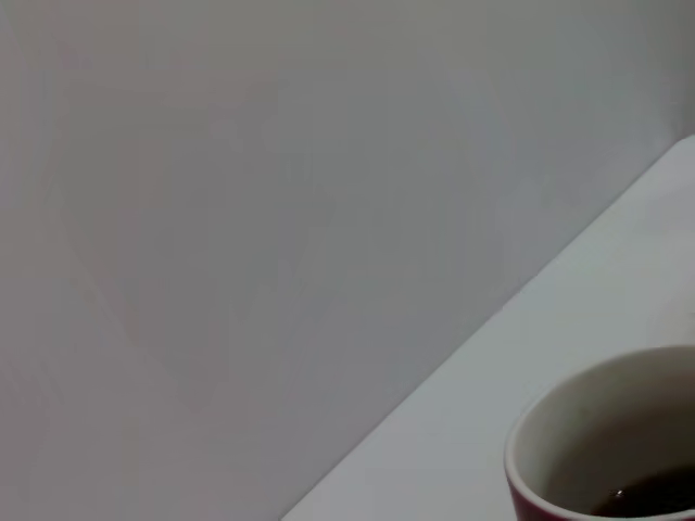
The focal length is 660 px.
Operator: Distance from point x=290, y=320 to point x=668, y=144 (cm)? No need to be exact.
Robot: 55 cm
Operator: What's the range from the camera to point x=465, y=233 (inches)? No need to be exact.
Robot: 22 in
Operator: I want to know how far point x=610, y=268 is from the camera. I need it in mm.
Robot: 574 mm
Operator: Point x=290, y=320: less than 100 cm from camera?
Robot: yes
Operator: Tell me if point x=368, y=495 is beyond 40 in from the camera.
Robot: no
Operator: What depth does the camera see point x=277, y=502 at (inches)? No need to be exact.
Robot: 17 in
